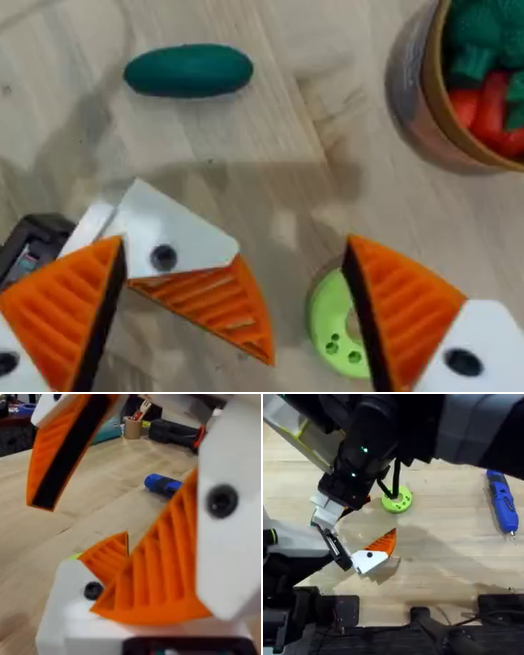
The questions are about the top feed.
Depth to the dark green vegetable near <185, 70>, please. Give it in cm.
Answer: 33.2cm
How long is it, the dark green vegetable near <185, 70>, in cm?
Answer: 9.0cm
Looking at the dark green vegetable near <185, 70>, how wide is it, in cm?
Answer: 3.5cm
